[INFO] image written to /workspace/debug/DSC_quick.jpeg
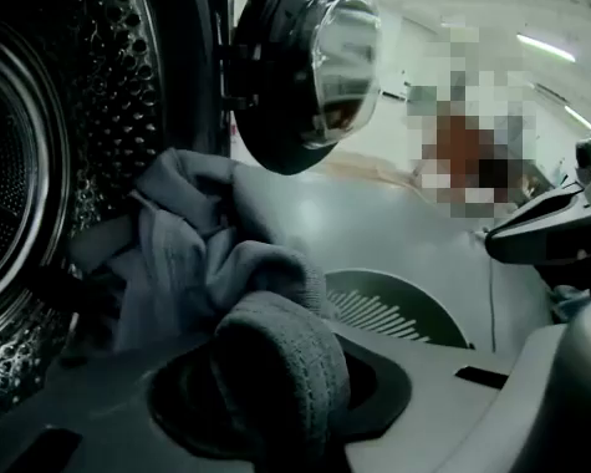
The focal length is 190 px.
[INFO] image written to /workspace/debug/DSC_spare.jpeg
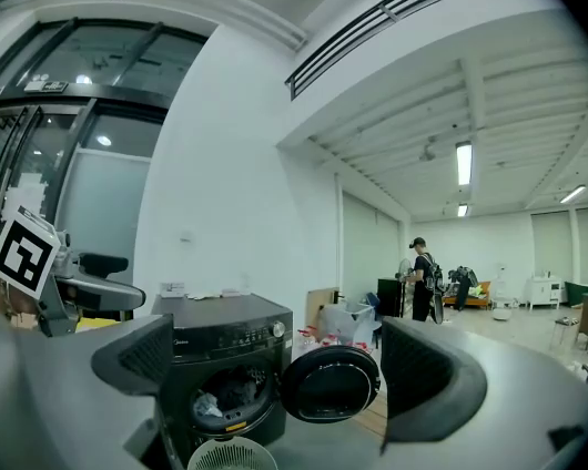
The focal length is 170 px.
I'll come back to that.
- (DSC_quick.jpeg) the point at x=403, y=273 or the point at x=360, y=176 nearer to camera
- the point at x=403, y=273
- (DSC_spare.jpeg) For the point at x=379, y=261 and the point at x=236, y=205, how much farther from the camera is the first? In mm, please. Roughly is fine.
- about 2194 millimeters
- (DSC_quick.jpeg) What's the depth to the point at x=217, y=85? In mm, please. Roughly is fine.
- about 179 millimeters
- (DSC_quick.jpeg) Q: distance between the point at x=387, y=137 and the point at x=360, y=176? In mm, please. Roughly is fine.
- about 1518 millimeters
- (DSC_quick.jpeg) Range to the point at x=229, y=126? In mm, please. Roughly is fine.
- about 246 millimeters
